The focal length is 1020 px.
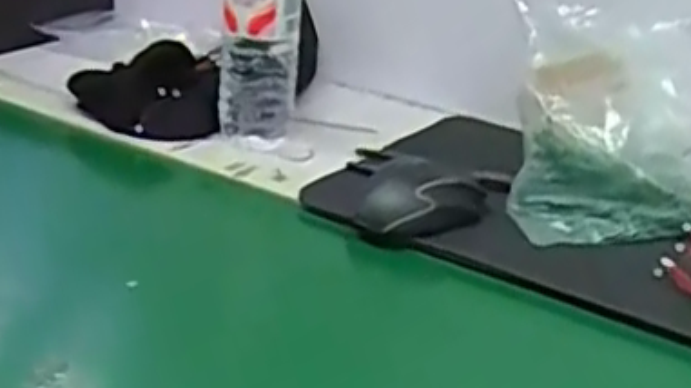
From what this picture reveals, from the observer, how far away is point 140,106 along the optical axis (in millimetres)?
950

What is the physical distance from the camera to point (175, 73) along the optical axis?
997 millimetres

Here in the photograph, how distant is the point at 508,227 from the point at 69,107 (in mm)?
430

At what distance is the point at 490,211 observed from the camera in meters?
0.841

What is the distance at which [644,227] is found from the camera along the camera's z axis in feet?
2.717

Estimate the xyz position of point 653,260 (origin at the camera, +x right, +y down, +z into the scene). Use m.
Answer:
(0.231, 0.050, 0.788)

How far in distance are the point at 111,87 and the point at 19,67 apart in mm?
199

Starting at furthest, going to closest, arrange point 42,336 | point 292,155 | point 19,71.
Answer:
point 42,336
point 19,71
point 292,155

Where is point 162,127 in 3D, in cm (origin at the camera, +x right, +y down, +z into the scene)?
(-17.5, -6.3, 96.6)

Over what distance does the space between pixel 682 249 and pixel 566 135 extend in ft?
0.410

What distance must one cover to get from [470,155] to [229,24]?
0.997 feet

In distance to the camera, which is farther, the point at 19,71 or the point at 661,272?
the point at 19,71

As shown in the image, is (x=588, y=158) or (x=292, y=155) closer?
(x=588, y=158)

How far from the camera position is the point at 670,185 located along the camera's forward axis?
2.789 feet

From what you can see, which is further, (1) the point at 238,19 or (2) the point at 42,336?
(2) the point at 42,336

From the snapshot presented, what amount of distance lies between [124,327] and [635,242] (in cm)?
64.2

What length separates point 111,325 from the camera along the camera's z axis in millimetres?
1237

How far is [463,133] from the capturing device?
1.059 metres

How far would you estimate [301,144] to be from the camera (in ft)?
3.123

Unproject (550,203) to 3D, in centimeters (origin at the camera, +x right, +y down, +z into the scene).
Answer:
(16.5, 0.8, 84.1)

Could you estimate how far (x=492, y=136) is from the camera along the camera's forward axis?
1.065 m

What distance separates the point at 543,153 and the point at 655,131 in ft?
0.301

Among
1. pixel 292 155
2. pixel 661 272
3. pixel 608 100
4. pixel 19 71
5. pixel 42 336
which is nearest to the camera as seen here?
pixel 661 272
